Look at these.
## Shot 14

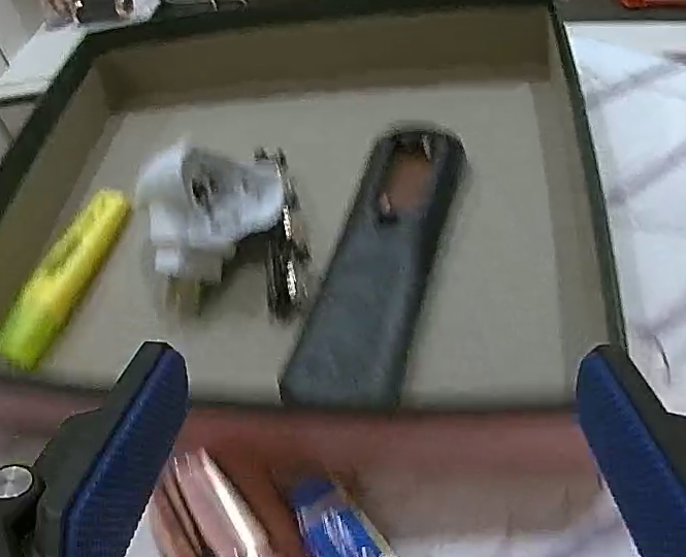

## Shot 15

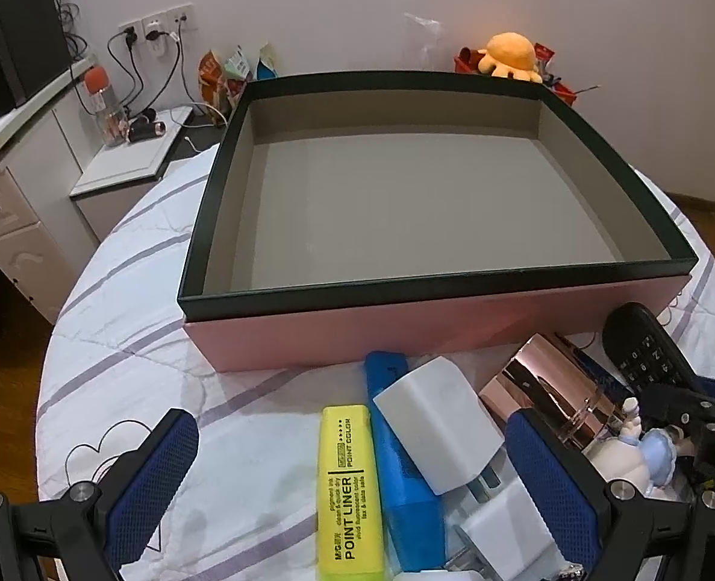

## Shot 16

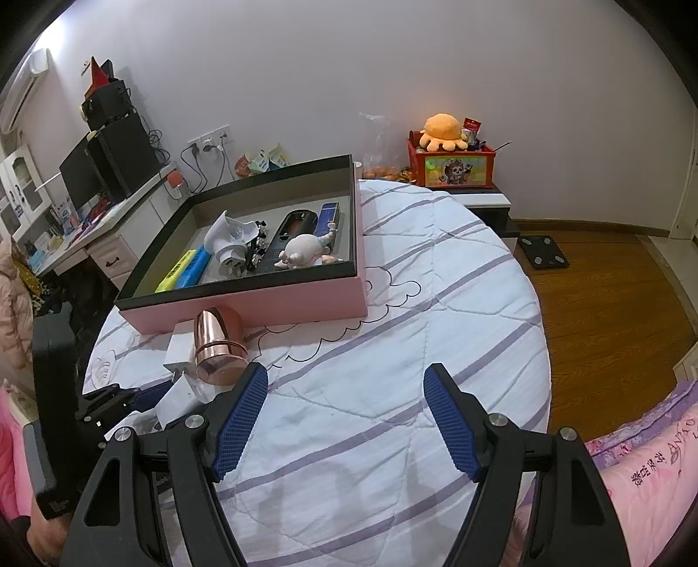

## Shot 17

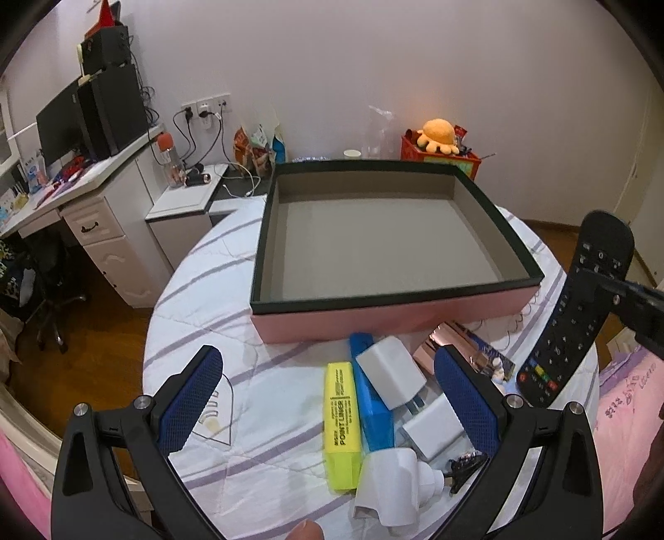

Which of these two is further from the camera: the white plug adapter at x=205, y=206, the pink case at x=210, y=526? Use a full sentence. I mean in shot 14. Of the two, the white plug adapter at x=205, y=206 and the pink case at x=210, y=526, the farther is the white plug adapter.
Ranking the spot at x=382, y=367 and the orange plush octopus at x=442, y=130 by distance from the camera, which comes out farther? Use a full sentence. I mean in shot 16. Of the pair the spot at x=382, y=367 and the orange plush octopus at x=442, y=130, the one farther out is the orange plush octopus at x=442, y=130.
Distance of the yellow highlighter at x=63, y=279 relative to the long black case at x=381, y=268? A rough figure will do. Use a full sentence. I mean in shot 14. Measured point to point, the long black case at x=381, y=268 and the yellow highlighter at x=63, y=279 are 6 in apart.
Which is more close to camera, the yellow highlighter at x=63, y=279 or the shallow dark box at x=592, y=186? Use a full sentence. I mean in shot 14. Comparing how far the yellow highlighter at x=63, y=279 and the shallow dark box at x=592, y=186 are from the camera, the nearer is the shallow dark box.
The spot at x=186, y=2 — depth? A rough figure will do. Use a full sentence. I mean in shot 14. The spot at x=186, y=2 lies at roughly 43 in from the camera.
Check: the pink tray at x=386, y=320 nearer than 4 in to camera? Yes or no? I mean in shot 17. no
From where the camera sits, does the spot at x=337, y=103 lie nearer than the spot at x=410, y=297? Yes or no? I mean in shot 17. no
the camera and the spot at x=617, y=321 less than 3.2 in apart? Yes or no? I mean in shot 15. no
